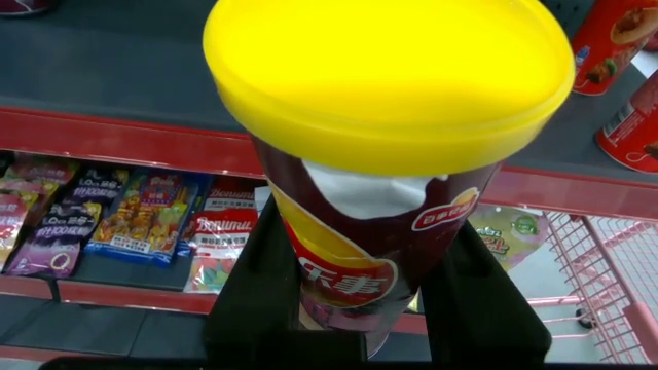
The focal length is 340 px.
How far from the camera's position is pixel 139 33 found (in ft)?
1.32

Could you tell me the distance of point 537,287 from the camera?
4.078ft

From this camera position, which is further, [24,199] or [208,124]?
[24,199]

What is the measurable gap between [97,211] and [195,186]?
0.20 m

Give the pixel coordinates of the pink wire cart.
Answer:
(617, 288)

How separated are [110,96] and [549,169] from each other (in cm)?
42.2

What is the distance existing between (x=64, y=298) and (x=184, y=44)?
1.854ft

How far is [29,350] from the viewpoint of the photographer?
0.91 metres

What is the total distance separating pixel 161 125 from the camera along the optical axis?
303 millimetres

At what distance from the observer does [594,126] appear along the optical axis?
14.54 inches

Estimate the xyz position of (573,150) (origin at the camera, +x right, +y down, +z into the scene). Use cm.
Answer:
(24.5, -3.5, 33.6)

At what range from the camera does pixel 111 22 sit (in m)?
0.42

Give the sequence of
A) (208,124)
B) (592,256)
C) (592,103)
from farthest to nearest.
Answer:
(592,256), (592,103), (208,124)

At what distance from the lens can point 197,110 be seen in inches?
12.49

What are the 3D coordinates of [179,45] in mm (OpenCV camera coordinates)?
(-173, -163, 394)

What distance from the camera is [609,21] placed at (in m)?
0.36

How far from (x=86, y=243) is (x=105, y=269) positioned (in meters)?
0.07

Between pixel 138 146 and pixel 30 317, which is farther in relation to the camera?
pixel 30 317
